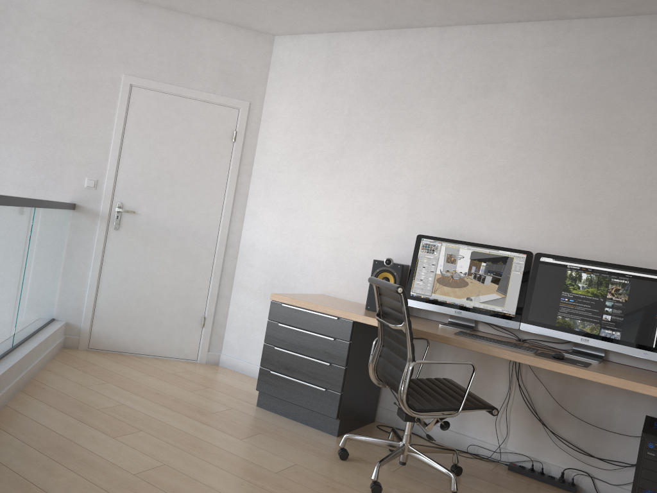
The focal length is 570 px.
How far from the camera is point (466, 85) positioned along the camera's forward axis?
372cm

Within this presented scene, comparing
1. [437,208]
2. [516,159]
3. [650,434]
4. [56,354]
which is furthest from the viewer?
[56,354]

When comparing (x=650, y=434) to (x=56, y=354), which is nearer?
(x=650, y=434)

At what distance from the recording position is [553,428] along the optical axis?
3.29m

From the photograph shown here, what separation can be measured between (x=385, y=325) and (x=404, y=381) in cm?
30

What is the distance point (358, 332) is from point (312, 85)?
201 centimetres

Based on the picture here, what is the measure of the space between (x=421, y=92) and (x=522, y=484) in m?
2.52

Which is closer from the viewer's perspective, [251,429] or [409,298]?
[251,429]

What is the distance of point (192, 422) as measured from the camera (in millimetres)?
3223

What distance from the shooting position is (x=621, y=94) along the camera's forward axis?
3241 millimetres

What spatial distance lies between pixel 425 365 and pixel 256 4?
108 inches

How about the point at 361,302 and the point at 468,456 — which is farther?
the point at 361,302

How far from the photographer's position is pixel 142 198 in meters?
4.42

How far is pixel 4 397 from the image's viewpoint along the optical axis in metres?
2.96

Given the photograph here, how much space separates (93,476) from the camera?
2.40 m

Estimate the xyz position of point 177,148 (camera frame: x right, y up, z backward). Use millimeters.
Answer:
(-1185, 767, -4462)

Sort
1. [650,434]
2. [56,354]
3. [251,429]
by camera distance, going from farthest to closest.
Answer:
[56,354], [251,429], [650,434]

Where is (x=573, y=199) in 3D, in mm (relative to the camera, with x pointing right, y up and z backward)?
(1432, 276, -3329)

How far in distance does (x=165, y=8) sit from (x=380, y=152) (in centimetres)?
204

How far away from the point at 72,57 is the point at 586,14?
3550 mm

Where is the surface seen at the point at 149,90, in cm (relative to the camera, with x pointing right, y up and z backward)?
(-138, 120, -439)

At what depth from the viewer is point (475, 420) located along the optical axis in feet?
11.6

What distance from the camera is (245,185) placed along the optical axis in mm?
4597
